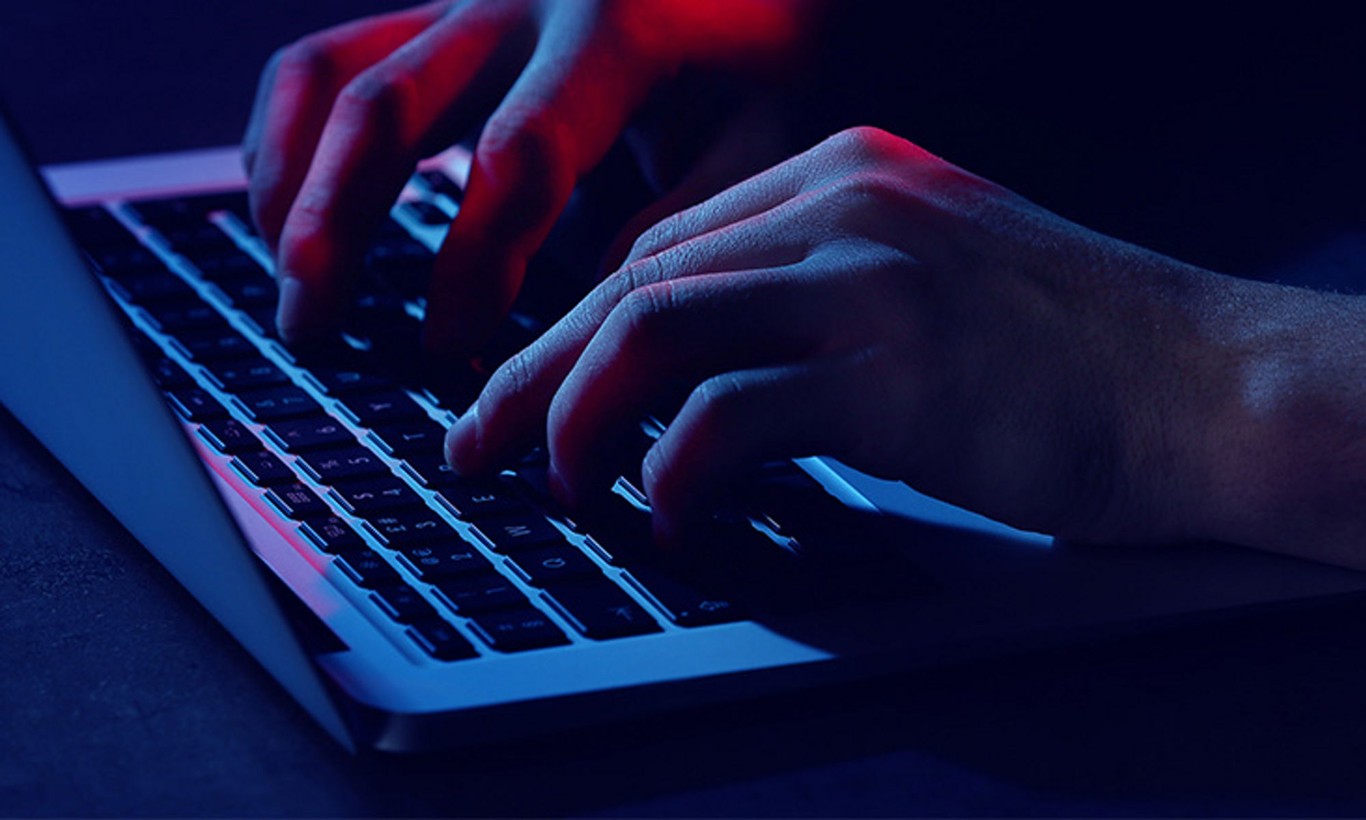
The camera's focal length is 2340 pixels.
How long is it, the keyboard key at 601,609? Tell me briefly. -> About 2.8 cm.
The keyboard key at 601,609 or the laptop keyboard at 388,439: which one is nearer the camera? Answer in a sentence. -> The keyboard key is the nearer one.
